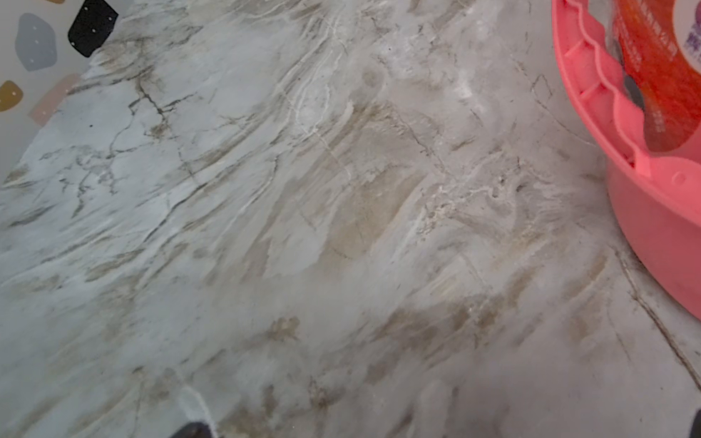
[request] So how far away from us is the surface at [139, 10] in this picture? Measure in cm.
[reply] 39.6 cm
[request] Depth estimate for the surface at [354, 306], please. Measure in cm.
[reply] 20.6 cm
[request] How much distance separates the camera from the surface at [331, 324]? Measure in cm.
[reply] 20.5 cm
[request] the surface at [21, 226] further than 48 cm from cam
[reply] no
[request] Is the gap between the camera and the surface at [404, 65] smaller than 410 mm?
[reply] yes
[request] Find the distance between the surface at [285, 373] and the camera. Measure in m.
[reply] 0.201 m
